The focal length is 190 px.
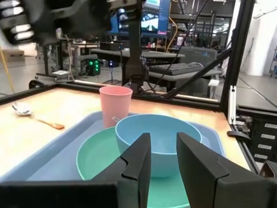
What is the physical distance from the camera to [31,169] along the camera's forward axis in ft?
1.041

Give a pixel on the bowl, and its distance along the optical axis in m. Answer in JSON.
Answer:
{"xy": [157, 136], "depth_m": 0.382}

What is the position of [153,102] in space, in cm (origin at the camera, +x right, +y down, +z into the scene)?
(6.0, -0.3, 75.9)

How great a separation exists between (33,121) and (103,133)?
239mm

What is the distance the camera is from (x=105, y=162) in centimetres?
35.0

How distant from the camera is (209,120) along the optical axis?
62.8 cm

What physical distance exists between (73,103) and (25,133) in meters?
0.238

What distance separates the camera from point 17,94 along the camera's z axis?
0.674 m

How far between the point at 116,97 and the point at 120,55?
2.889ft

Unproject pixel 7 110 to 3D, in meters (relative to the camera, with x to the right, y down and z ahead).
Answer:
(-0.398, 0.020, 0.577)

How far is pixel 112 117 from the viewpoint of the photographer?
45.8cm

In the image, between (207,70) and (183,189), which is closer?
(183,189)

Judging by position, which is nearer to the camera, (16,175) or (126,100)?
(16,175)

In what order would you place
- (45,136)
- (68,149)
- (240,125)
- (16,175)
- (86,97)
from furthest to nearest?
(86,97), (240,125), (45,136), (68,149), (16,175)

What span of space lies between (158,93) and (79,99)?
335 millimetres

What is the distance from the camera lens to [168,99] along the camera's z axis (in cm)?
76.2

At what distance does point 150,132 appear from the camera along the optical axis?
38.4 centimetres

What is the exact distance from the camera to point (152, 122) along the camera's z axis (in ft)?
1.263
